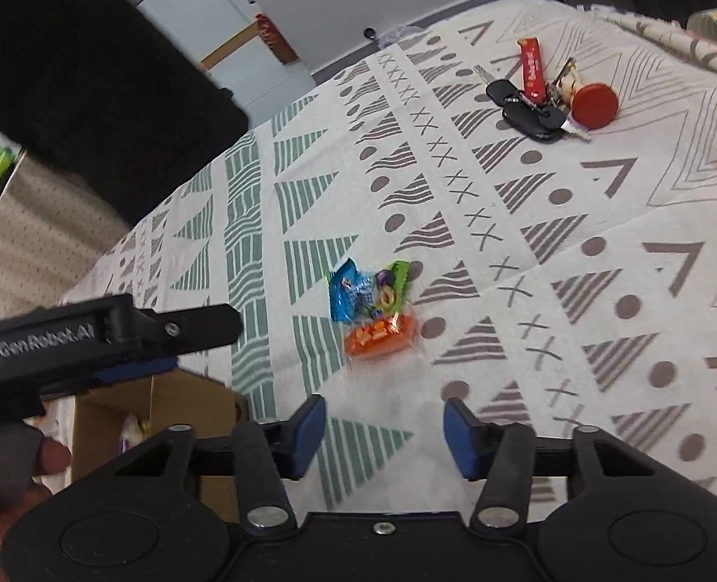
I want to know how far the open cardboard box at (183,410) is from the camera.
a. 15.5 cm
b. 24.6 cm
b
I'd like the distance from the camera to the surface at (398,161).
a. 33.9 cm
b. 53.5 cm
a
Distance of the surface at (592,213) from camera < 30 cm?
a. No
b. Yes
b
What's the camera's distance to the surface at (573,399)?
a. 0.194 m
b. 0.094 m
a
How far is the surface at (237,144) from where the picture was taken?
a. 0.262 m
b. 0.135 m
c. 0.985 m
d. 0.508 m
d
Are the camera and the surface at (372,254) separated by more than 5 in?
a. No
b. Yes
b
